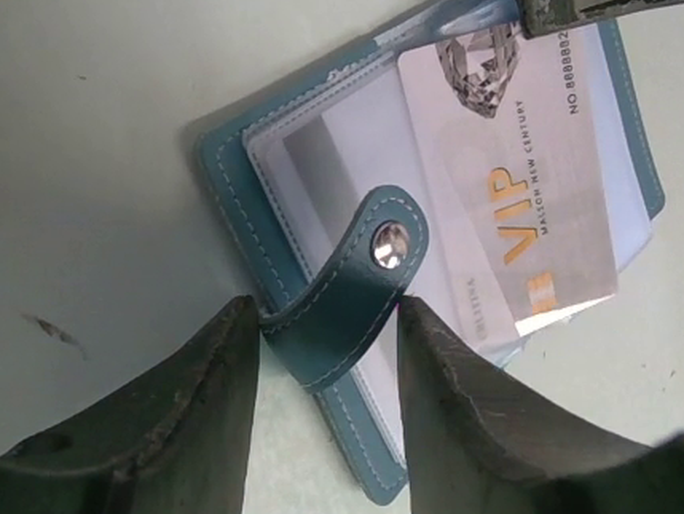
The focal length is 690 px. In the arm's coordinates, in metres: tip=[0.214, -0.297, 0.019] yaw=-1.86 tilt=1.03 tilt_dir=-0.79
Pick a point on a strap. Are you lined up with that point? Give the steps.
Strap: pixel (321, 331)
Spot straight below the gripper: (324, 312)
Gap right in the picture ≈ -0.006 m
Gap up in the picture ≈ -0.003 m
Picture right, in the arm's axes = (cos(yaw), sin(yaw)) = (cos(-1.86), sin(-1.86)) = (-0.285, -0.958)
Picture up, in the arm's axes = (-sin(yaw), cos(yaw)) = (0.958, -0.285)
Move = gap right × picture right + gap up × picture up = -0.006 × (-0.285, -0.958) + (-0.003) × (0.958, -0.285) = (-0.001, 0.007) m
New position = tip + move = (0.214, -0.297) + (-0.001, 0.007) = (0.213, -0.290) m
Length of the move = √((-0.001)² + 0.007²) = 0.007 m
Lined up (within 0.02 m)? 0.007 < 0.02, so yes
